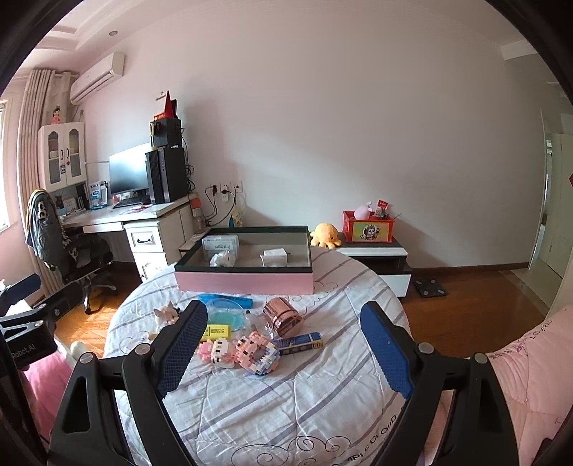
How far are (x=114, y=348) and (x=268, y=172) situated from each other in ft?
4.683

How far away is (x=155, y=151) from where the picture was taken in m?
1.150

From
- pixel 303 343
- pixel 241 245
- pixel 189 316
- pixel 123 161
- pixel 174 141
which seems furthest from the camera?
pixel 123 161

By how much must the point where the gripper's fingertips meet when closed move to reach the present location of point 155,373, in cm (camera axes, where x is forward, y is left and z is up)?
(-6.9, 4.7, -1.0)

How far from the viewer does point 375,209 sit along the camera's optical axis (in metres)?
1.483

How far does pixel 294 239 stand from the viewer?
2.018 ft

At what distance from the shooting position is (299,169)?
1472 millimetres

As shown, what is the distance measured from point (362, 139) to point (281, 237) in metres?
1.174

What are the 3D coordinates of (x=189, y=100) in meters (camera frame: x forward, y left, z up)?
(1.320, 0.707, 1.109)

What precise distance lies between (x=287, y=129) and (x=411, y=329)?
1548 mm

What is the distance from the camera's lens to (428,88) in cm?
110.4

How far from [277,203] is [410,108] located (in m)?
1.280

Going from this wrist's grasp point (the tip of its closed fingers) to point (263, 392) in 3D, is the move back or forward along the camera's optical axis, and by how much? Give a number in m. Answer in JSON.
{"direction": "forward", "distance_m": 0.092}

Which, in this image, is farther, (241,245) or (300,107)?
(300,107)

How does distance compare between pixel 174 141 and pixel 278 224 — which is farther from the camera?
pixel 278 224

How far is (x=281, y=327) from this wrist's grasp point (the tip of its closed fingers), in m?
0.187

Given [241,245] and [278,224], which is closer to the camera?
[241,245]

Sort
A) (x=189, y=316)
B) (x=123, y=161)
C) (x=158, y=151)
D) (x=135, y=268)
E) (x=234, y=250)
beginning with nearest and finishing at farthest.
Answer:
(x=189, y=316) < (x=234, y=250) < (x=158, y=151) < (x=123, y=161) < (x=135, y=268)

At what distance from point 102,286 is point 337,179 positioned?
2.214 metres

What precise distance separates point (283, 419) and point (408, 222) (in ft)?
5.604

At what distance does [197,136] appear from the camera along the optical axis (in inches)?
56.06

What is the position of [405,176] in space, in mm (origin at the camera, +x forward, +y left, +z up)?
(1403, -920, 515)

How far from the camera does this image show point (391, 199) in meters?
1.481

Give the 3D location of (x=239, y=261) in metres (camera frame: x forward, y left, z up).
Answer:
(0.535, 0.105, -0.039)

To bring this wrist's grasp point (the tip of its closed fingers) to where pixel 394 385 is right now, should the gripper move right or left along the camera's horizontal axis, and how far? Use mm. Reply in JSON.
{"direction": "right", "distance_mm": 44}

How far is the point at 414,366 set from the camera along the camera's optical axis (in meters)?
0.063

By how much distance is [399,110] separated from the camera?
1228mm
